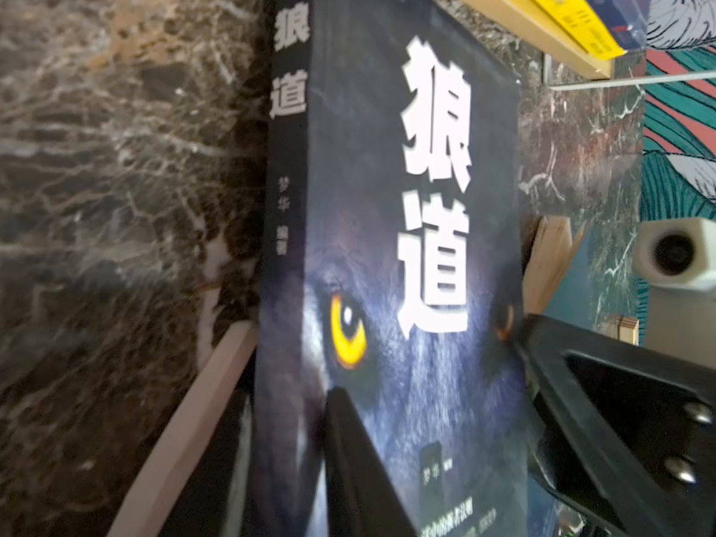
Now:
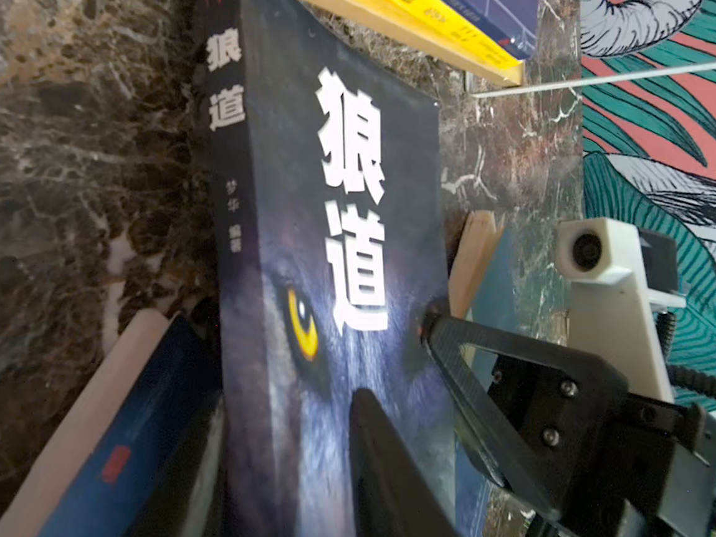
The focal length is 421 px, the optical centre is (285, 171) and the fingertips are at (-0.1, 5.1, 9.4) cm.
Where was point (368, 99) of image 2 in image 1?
[460, 73]
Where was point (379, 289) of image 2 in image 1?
[461, 287]
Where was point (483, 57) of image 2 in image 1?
[587, 45]
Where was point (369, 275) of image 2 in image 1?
[451, 271]
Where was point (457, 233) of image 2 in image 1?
[529, 236]
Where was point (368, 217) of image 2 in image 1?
[453, 207]
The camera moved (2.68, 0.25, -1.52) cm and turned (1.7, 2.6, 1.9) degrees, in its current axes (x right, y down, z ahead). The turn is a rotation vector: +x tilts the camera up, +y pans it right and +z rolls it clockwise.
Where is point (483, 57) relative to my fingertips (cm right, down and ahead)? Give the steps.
Match in image 1: (587, 45)
Lens distortion: small
Without the rotation = (587, 45) rotated by (-1.7, -2.6, -1.9) degrees = (553, 53)
Parallax in x = 553 − 483 = 70 px
Pixels from centre = 553 − 285 = 268 px
Depth = (focal length × move right − pixels from centre × move ahead) ÷ parallax = (421 × 2.68 − 268 × (-1.52)) ÷ 70 = (1128.28 − (-407.36)) ÷ 70 = 1535.64 ÷ 70 = 21.9 cm
Right of the camera ≈ 10.4 cm
Down from the camera ≈ -5.6 cm
Offset = (right, down, depth) − fingertips = (10.4, -5.6, 21.9) − (-0.1, 5.1, 9.4) = (10.5, -10.7, 12.5) cm
Between the fingers? no
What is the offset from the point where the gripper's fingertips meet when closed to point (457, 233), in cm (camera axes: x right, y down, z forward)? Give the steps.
Match in image 1: (529, 236)
Lens distortion: small
Without the rotation = (529, 236) rotated by (-1.7, -2.6, -1.9) degrees = (507, 239)
Parallax in x = 507 − 457 = 50 px
Pixels from centre = 507 − 285 = 222 px
Depth = (focal length × move right − pixels from centre × move ahead) ÷ parallax = (421 × 2.68 − 222 × (-1.52)) ÷ 50 = (1128.28 − (-337.44)) ÷ 50 = 1465.72 ÷ 50 = 29.3 cm
Right of the camera ≈ 12.0 cm
Down from the camera ≈ 4.0 cm
Offset = (right, down, depth) − fingertips = (12.0, 4.0, 29.3) − (-0.1, 5.1, 9.4) = (12.1, -1.1, 19.9) cm
Between the fingers? no
